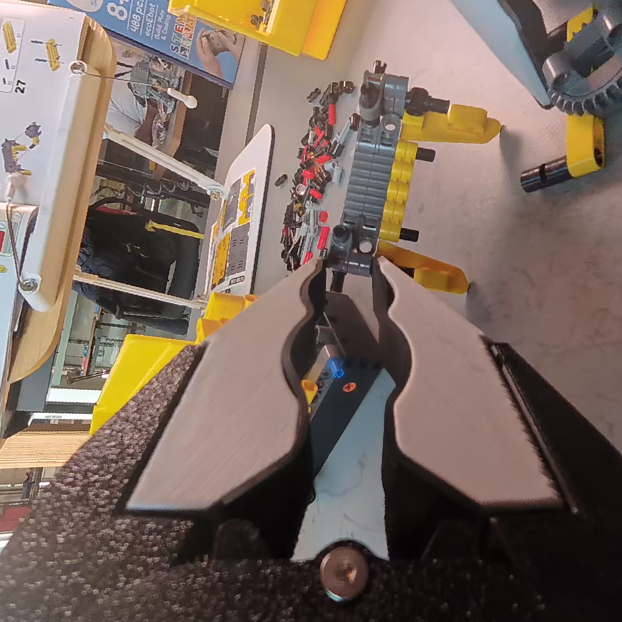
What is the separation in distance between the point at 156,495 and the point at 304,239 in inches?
9.89

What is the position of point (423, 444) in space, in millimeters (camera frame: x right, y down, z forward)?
(20, 23, 71)

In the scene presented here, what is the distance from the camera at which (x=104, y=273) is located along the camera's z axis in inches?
94.52

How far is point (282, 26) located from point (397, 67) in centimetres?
10.8

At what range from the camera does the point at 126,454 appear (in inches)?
2.96

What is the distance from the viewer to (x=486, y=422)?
2.93 inches

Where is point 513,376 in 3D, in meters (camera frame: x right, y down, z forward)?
(0.043, 0.014, 0.083)

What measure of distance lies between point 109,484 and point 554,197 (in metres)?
0.146

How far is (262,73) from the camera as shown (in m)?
0.497

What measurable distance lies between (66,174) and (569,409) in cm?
39.5

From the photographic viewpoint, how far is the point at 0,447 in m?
2.232

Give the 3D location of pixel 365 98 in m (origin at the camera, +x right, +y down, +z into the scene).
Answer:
(0.021, -0.076, 0.148)

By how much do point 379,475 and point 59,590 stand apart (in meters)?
0.157

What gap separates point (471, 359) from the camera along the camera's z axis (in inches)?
3.48

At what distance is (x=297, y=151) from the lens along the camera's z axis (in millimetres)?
354

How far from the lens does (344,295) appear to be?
0.788ft

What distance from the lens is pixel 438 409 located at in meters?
0.078
